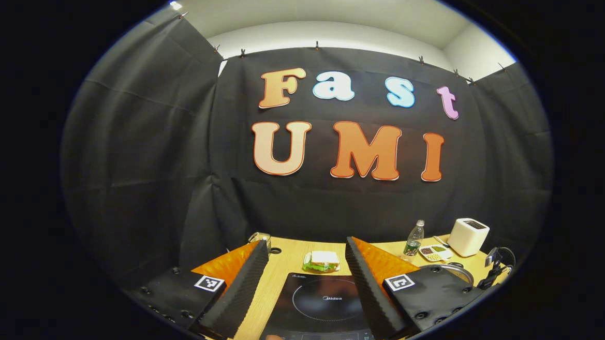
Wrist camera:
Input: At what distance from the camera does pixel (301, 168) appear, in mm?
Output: 783mm
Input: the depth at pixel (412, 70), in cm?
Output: 63.4cm
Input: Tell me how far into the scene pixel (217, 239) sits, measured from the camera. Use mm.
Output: 740mm
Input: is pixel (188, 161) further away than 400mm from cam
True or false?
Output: true
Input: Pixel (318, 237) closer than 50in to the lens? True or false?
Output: true
